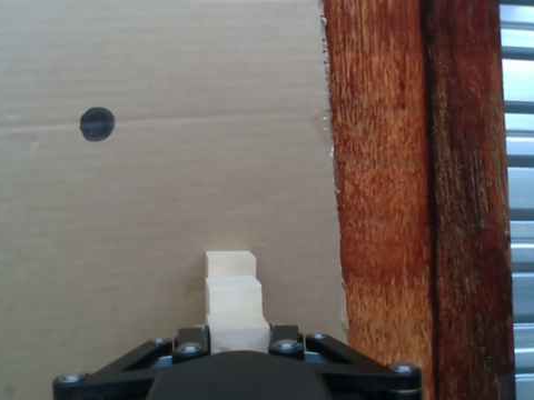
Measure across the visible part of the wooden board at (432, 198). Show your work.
True span ≈ 12.8 cm
Endpoints: (338, 203), (506, 195)
Span in the image = √((506 − 338)² + (203 − 195)²) = 168 px
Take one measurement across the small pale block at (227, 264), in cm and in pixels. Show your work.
True span ≈ 3.1 cm
Endpoints: (206, 264), (255, 264)
Span in the image = 255 − 206 = 49 px
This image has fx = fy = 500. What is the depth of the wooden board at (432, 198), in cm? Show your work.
Depth = focal length × true span / span in the image = 500 × 12.8 / 168 = 38.1 cm
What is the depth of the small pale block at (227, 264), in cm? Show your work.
Depth = focal length × true span / span in the image = 500 × 3.1 / 49 = 31.6 cm
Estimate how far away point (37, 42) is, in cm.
31.6
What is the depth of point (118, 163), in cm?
32.4
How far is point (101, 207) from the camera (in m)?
0.323
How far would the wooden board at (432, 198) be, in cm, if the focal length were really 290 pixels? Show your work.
Depth = focal length × true span / span in the image = 290 × 12.8 / 168 = 22.1 cm
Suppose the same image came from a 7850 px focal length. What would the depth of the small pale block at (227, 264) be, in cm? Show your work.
Depth = focal length × true span / span in the image = 7850 × 3.1 / 49 = 496.6 cm
